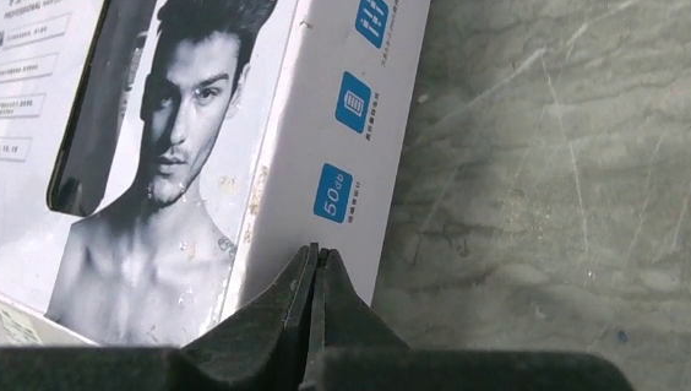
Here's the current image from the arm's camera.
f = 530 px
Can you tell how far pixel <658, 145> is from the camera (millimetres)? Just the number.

157

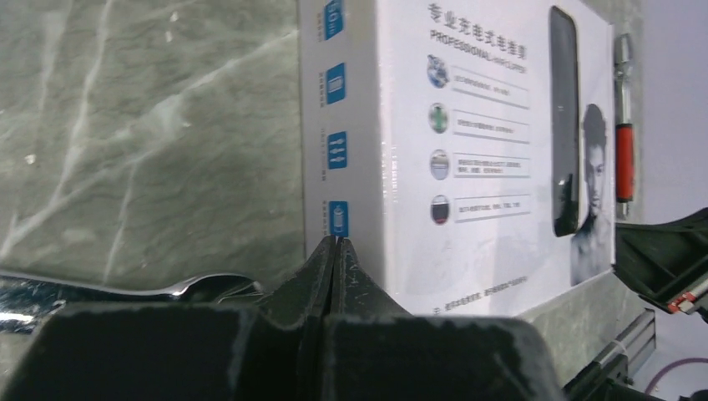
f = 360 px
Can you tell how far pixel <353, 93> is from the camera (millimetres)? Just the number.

147

